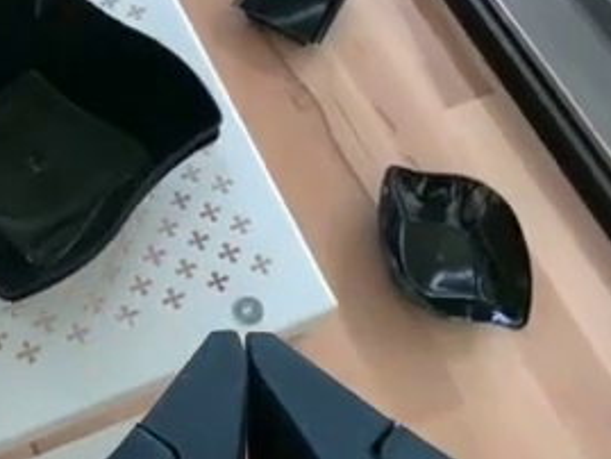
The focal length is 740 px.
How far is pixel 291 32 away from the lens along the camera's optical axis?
477 millimetres

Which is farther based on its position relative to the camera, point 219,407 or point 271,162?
point 271,162

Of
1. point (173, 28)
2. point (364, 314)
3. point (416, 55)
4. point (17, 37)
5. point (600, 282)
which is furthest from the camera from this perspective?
point (416, 55)

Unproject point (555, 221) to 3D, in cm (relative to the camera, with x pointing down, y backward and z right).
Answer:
(-0.5, -47.8, 14.9)

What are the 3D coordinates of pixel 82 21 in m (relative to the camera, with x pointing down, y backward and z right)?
(-0.067, -0.230, -0.071)

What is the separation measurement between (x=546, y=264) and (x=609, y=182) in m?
0.067

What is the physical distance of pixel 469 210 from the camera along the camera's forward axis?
0.435m

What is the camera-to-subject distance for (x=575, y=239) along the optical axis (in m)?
0.476

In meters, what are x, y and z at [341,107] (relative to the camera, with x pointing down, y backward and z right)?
(-0.076, -0.477, 0.021)

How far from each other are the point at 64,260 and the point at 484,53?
15.14 inches

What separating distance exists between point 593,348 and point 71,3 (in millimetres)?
350

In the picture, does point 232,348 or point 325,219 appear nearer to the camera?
point 232,348

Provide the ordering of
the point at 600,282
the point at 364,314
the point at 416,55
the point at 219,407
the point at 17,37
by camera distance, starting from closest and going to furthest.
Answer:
1. the point at 219,407
2. the point at 17,37
3. the point at 364,314
4. the point at 600,282
5. the point at 416,55

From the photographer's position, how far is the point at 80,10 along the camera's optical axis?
0.228 meters

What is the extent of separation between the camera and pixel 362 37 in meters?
0.506

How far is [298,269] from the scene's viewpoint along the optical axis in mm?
250

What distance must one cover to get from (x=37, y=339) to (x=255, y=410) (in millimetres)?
150

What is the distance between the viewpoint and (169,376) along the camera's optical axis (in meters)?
0.224

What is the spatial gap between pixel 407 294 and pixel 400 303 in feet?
0.069

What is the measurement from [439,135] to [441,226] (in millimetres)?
81

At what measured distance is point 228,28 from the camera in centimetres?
48.3

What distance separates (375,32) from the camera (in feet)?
1.674
